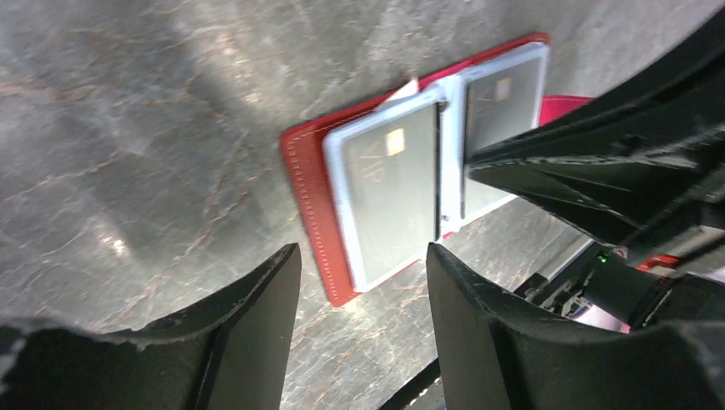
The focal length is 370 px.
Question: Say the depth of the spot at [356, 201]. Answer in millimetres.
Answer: 165

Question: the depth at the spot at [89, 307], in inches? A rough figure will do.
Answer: 5

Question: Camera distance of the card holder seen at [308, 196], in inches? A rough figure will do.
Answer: 6

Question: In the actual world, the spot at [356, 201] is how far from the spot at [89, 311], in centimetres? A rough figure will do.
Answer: 11

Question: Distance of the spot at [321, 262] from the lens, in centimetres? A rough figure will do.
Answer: 18

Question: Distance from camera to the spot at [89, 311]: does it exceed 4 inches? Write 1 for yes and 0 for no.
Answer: 1

